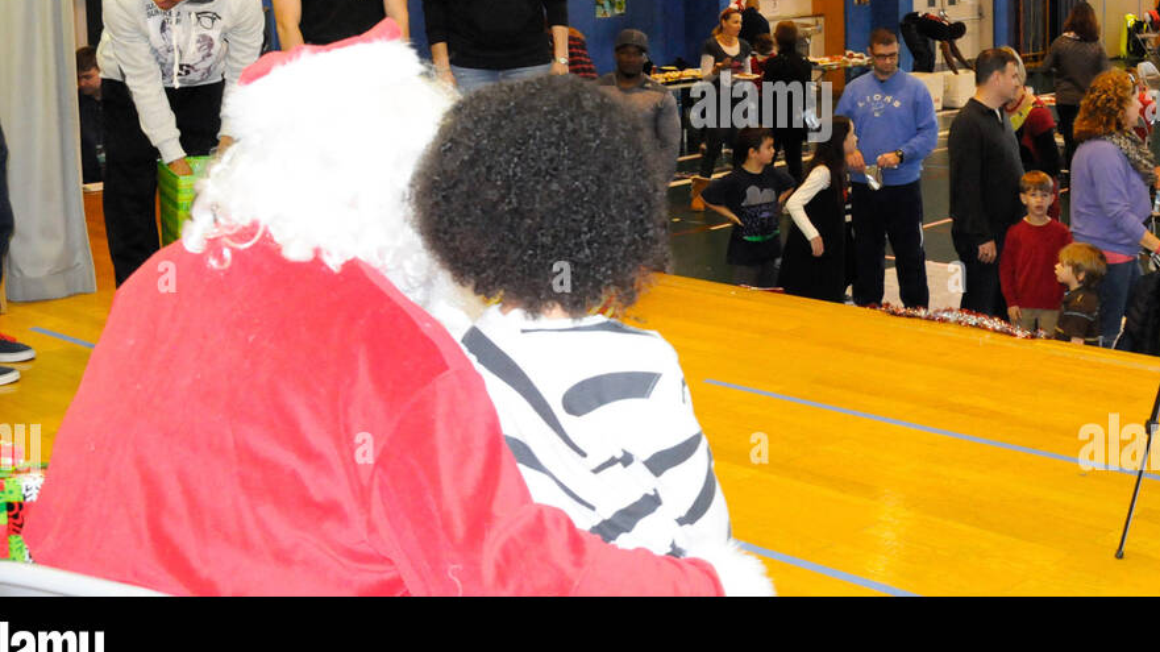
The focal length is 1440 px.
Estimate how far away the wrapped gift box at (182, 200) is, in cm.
476.2
